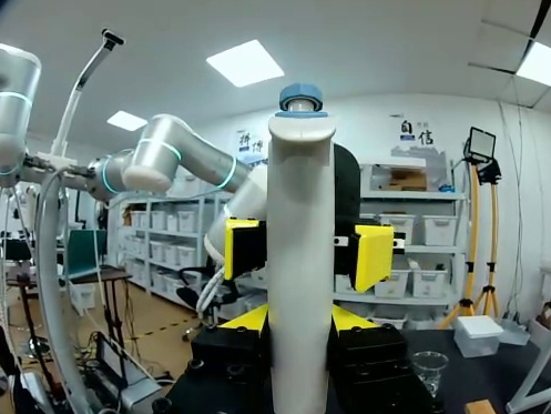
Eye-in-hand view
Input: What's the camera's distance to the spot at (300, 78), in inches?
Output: I'd say 89.0 in.
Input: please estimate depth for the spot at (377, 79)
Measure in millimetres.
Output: Maybe 2042 mm.
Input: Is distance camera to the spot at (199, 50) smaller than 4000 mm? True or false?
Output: true
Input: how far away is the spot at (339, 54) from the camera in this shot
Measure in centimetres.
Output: Looks like 180.1 cm.
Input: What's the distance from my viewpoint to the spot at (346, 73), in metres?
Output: I'd estimate 2.063 m.
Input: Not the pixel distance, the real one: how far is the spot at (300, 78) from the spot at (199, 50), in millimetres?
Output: About 1120 mm apart.
